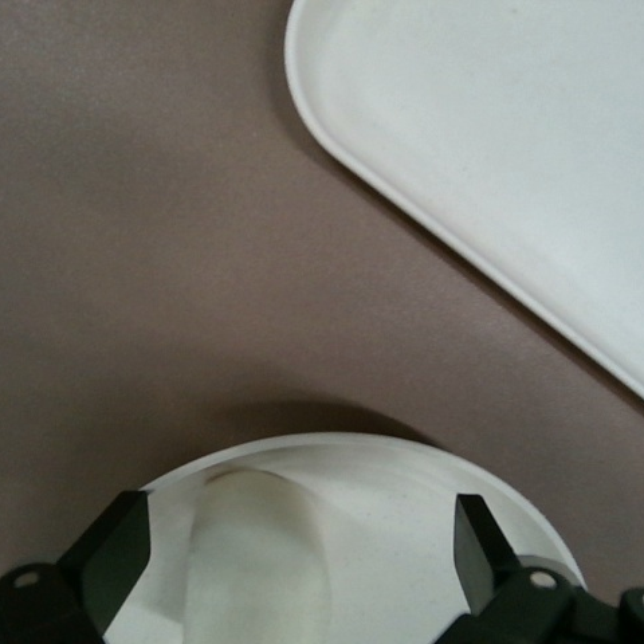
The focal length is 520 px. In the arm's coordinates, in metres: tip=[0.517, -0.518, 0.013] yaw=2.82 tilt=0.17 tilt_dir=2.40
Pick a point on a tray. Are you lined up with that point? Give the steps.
Tray: at (569, 140)
Where the gripper would land: (301, 524)
Offset right in the image ~ 0.091 m
Offset up in the image ~ 0.119 m
Image right, in the arm's axes = (cos(yaw), sin(yaw)) = (cos(2.82), sin(2.82)) = (-0.949, 0.316)
Image up, in the arm's axes = (-sin(yaw), cos(yaw)) = (-0.316, -0.949)
Move = offset right * image right + offset up * image up = 0.091 * (-0.949, 0.316) + 0.119 * (-0.316, -0.949) = (-0.124, -0.084) m
Goal = tip + move = (0.517, -0.518) + (-0.124, -0.084) = (0.393, -0.602) m
Distance to move = sqrt((-0.124)**2 + (-0.084)**2) = 0.150 m
Lined up (within 0.02 m)? 0.150 >= 0.02, so no
